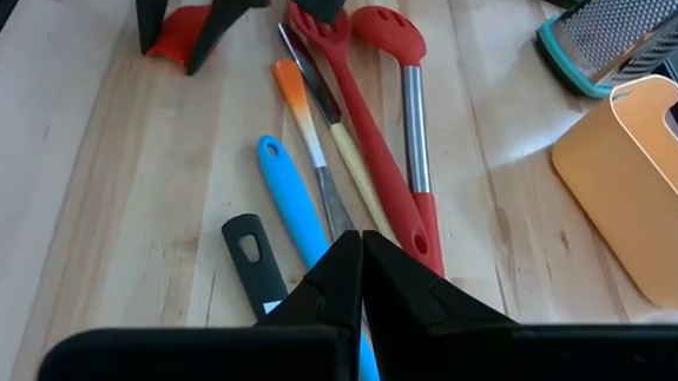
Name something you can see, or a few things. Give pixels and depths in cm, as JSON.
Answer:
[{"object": "red slotted spoon", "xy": [388, 34], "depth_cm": 32.3}, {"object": "red spatula", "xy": [360, 107], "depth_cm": 29.4}]

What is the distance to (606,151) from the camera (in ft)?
1.076

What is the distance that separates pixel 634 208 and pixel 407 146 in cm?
20.5

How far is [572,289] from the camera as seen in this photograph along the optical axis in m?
0.322

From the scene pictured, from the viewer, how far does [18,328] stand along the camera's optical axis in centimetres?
17.9

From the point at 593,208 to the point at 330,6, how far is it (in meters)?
0.295

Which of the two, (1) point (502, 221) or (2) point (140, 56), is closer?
(2) point (140, 56)

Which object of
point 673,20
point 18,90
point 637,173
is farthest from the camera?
point 673,20

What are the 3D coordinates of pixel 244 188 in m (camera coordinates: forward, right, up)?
(0.253, -0.062, 0.002)

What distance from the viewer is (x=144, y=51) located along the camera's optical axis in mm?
267

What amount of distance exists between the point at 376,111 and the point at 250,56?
113 mm

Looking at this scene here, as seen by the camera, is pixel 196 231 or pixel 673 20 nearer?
pixel 196 231

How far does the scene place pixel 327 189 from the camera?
27.4 cm

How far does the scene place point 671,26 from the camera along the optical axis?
0.384 m

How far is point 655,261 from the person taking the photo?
12.81 inches

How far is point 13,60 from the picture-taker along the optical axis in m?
0.232

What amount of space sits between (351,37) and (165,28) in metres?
0.164

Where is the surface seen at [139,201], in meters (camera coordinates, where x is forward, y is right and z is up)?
(0.225, -0.118, -0.006)
